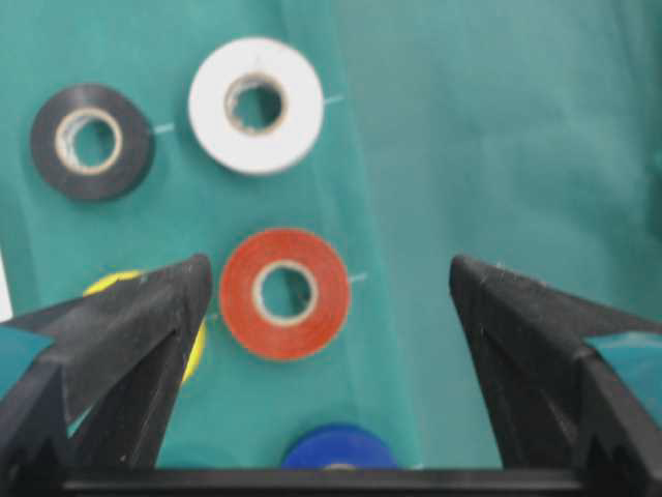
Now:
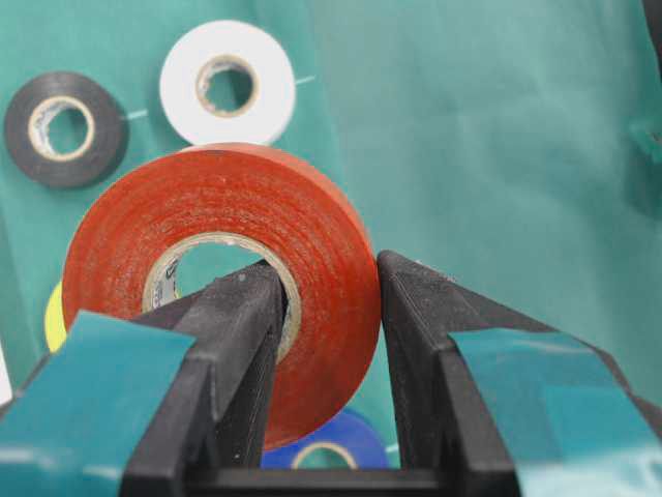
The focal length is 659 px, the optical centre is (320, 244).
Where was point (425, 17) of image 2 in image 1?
[454, 41]
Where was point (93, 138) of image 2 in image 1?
[120, 152]
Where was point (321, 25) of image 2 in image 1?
[350, 46]
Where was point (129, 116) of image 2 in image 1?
[156, 131]
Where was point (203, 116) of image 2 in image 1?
[230, 133]
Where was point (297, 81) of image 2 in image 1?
[325, 100]
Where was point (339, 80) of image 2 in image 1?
[366, 101]
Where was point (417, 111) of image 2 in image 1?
[443, 135]
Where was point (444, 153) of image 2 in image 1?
[468, 178]
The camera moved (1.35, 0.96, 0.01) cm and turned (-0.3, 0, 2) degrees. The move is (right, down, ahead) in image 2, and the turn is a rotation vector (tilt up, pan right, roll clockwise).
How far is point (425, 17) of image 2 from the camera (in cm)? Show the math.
Match in image 1: (454, 41)
Lens distortion: small
Corrected for the turn = (454, 41) rotated by (0.3, 0, -2) degrees = (447, 33)
Shift in x = 447 − 425 = 22 px
Pixels from centre = 447 − 320 = 127 px
Depth = (focal length × move right − pixels from centre × move ahead) / shift = (659 × 1.35 − 127 × 0.01) / 22 = (889.65 − 1.27) / 22 = 888.38 / 22 = 40.4 cm
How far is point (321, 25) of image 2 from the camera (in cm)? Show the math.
Match in image 1: (350, 46)
Lens distortion: small
Corrected for the turn = (350, 46) rotated by (0.3, 0, -2) degrees = (343, 41)
Shift in x = 343 − 321 = 22 px
Pixels from centre = 343 − 320 = 23 px
Depth = (focal length × move right − pixels from centre × move ahead) / shift = (659 × 1.35 − 23 × 0.01) / 22 = (889.65 − 0.23) / 22 = 889.42 / 22 = 40.4 cm
